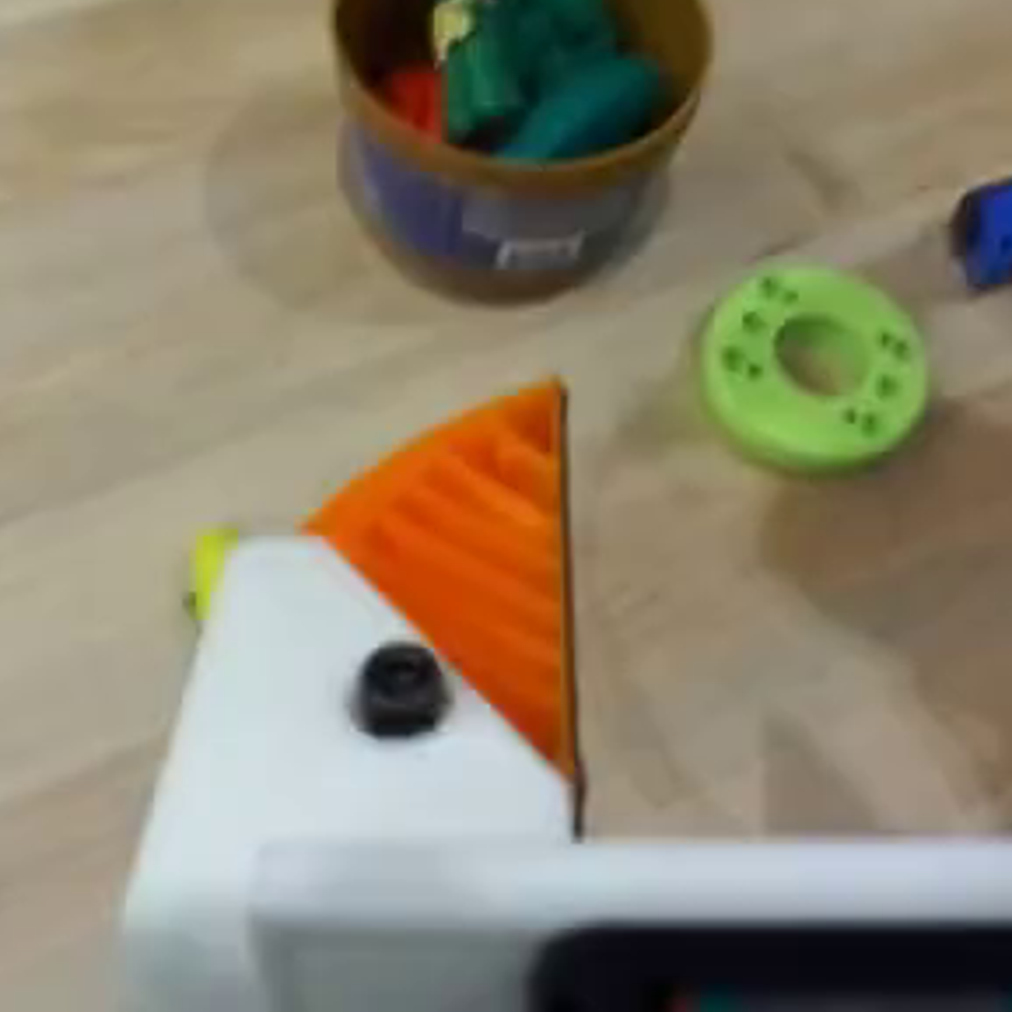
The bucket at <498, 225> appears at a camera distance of 481 millimeters.
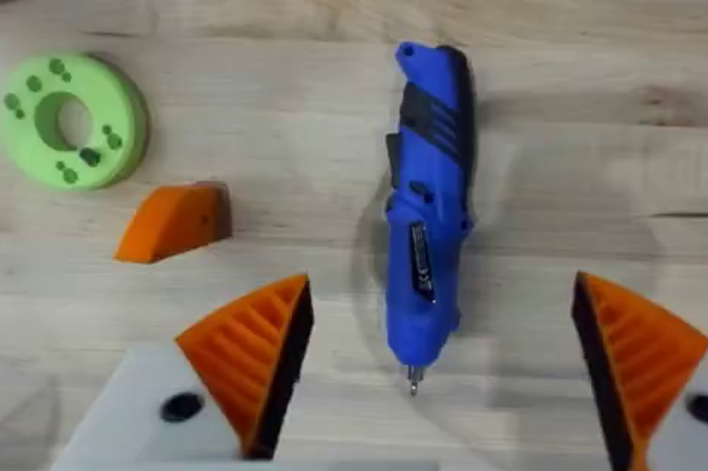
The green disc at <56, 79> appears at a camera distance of 347 millimeters.
